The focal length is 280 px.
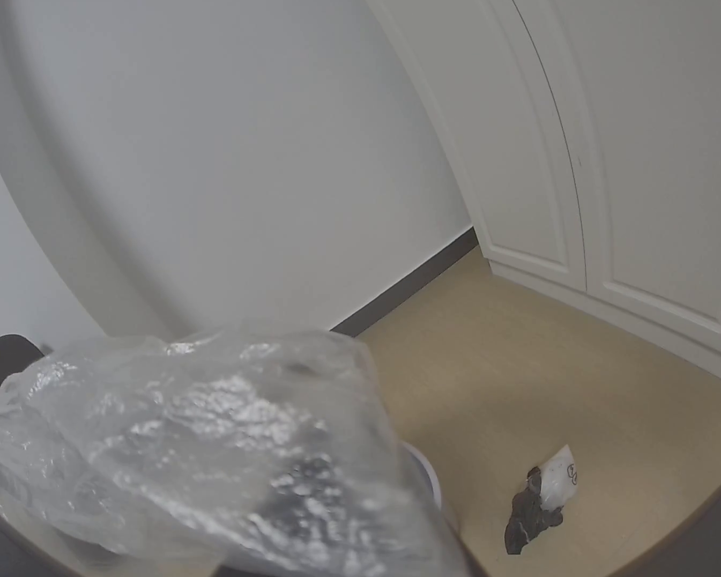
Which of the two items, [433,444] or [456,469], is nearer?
[456,469]

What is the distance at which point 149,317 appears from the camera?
0.739 m

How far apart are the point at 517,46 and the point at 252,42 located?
746mm

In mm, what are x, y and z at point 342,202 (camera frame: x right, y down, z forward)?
(-58, -290, 911)

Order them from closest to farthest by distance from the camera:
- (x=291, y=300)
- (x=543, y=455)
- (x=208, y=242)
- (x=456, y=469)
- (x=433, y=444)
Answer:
(x=543, y=455), (x=456, y=469), (x=433, y=444), (x=208, y=242), (x=291, y=300)

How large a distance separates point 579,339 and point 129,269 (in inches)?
52.67

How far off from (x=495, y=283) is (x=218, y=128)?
3.467 ft

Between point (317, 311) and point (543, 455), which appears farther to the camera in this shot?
point (317, 311)

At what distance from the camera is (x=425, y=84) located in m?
0.628

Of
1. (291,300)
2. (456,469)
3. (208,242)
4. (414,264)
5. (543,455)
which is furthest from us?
(414,264)

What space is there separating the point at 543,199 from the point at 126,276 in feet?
3.971

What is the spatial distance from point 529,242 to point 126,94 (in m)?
1.270

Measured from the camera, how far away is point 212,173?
731 millimetres

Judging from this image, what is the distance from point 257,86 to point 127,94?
41.5 centimetres

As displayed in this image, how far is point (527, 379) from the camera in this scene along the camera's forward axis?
2.030 feet

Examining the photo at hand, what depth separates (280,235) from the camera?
872 millimetres

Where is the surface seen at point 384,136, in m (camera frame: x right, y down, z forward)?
(0.088, -0.525, 0.879)

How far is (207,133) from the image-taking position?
68.4cm

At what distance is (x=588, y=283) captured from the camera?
577 mm

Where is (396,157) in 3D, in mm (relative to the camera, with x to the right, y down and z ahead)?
(135, -464, 921)

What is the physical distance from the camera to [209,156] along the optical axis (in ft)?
2.331

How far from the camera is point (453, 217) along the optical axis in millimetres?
1092

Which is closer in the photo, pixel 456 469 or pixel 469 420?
pixel 456 469
